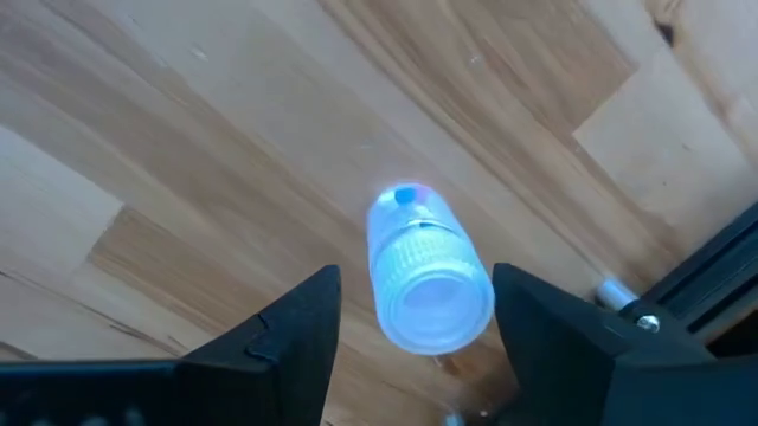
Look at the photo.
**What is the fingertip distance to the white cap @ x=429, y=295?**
0.7 cm

